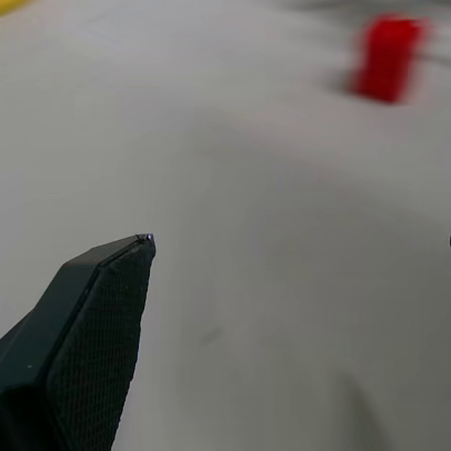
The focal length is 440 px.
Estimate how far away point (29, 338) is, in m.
0.06
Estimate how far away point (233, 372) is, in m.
0.14
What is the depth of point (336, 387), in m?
0.14
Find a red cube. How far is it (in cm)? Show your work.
Position in the image: (390, 57)
Edges: (378, 100), (399, 17)
Size in the image = sqrt((399 - 378)^2 + (100 - 17)^2) = 86 px
True size: about 4.5 cm
Distance from the camera = focal length * true size / size in the image = 440 * 4.5 / 86 = 23.0 cm
